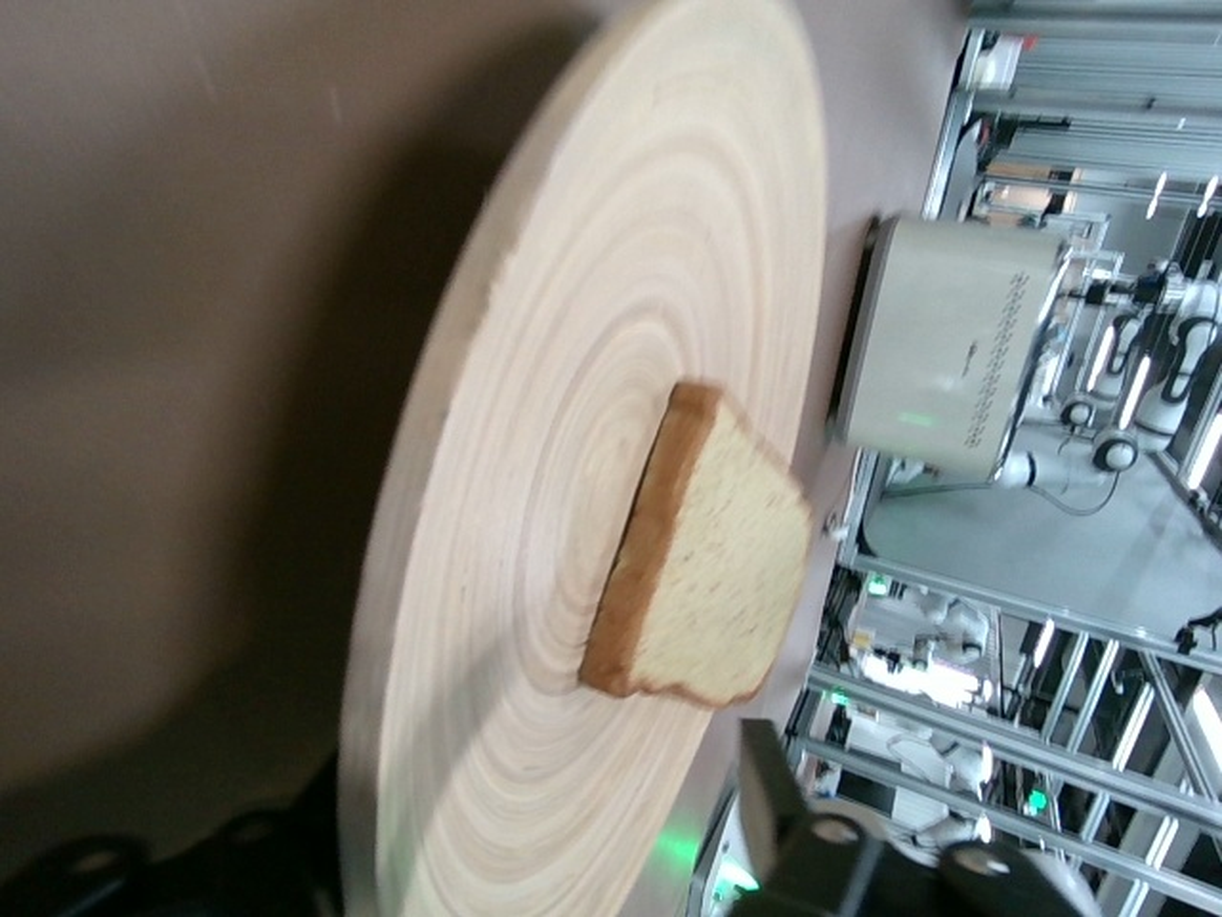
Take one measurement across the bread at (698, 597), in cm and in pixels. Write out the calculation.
Real size ≈ 10.1 cm
Opposite edges: (666, 694), (755, 434)
Apparent size = sqrt((755 - 666)^2 + (694 - 434)^2) = 275 px
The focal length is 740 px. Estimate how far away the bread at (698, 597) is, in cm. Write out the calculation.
Depth = focal length * real size / apparent size = 740 * 10.1 / 275 = 27.2 cm
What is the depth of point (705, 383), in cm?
25.6
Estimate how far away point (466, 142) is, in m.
0.16
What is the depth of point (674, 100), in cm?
17.5
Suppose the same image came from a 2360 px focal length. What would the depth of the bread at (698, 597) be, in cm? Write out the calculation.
Depth = focal length * real size / apparent size = 2360 * 10.1 / 275 = 86.7 cm
